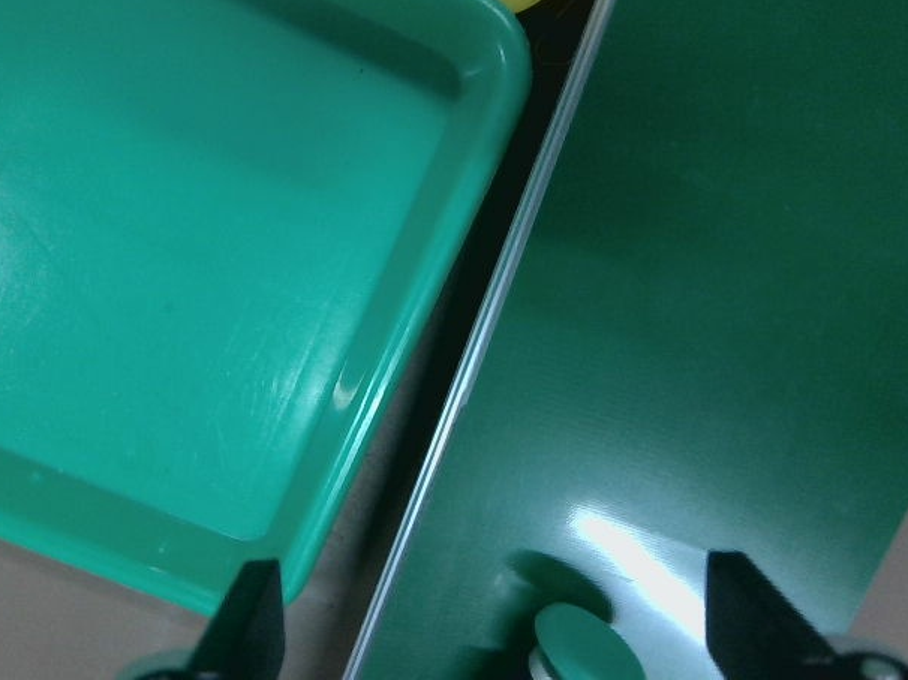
<question>what is distance of the green tray at 227,164 to the camera
A rough figure will do.</question>
<answer>26 cm</answer>
<question>Sideways distance, fingertips to the green tray at 227,164? A rough figure will do.</question>
<answer>Left 9 cm</answer>
<question>how far is the green tray at 227,164 off the gripper line vertically in the hand cam
A rough figure will do.</question>
<answer>Up 10 cm</answer>
